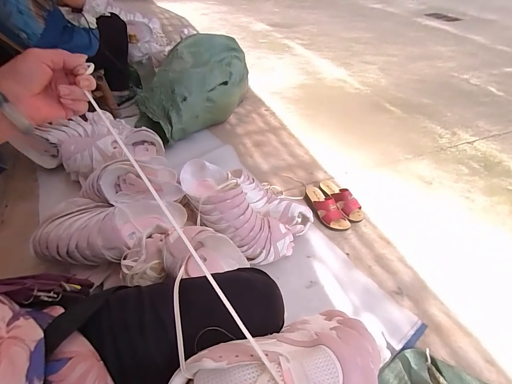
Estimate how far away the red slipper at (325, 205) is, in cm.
103.5
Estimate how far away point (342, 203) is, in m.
1.049
